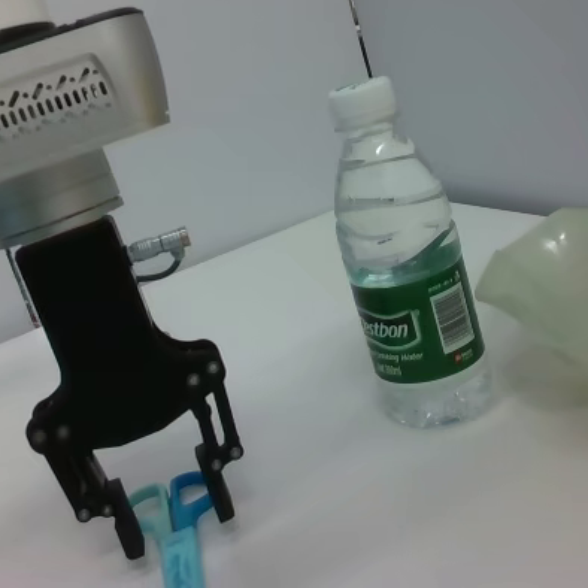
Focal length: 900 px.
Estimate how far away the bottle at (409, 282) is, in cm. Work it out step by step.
Physical size: about 17.7 cm
Edge pixels: (356, 85), (448, 422)
Size in the image = sqrt((448 - 356)^2 + (422 - 85)^2) = 349 px
Distance = focal length * physical size / size in the image = 900 * 17.7 / 349 = 45.6 cm
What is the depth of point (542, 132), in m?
0.75
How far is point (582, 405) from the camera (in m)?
0.45
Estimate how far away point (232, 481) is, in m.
0.47
